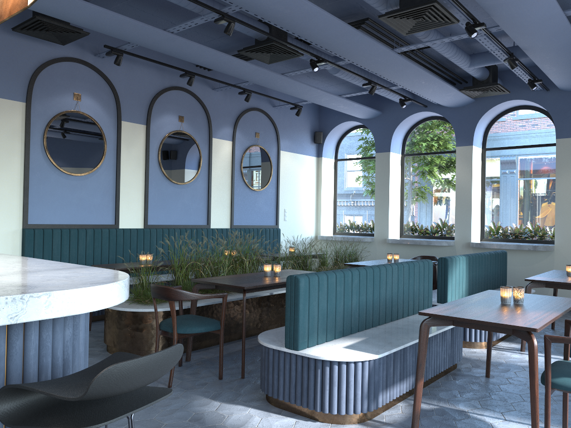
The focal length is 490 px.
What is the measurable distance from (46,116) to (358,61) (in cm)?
402

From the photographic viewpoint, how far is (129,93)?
7115 mm

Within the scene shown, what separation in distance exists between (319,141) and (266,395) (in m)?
7.52

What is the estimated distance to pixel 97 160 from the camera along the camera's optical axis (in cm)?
673

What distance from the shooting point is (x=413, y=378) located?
12.1 ft

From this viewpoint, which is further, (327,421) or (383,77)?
(383,77)

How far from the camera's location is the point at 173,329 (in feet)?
12.7

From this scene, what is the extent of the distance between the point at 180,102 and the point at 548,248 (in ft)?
20.3

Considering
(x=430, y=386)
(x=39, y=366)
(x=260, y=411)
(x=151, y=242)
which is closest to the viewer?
(x=39, y=366)

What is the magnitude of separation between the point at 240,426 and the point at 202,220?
532 centimetres

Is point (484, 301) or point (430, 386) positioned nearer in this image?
point (484, 301)

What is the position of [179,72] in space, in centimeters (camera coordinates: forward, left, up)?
(782, 167, 224)

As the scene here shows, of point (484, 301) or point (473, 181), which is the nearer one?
point (484, 301)

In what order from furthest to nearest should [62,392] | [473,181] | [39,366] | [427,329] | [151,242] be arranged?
1. [473,181]
2. [151,242]
3. [427,329]
4. [39,366]
5. [62,392]

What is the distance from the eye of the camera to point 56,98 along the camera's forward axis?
6307 mm

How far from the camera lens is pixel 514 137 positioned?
341 inches

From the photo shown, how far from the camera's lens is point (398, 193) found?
32.6 ft

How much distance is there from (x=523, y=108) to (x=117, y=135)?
265 inches

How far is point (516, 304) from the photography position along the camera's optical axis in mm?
3512

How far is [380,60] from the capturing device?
20.8ft

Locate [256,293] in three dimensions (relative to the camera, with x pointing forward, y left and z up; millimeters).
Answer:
(5609, 326, -908)

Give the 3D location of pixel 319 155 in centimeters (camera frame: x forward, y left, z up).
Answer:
(1070, -73, 127)

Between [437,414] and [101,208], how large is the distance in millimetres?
5139
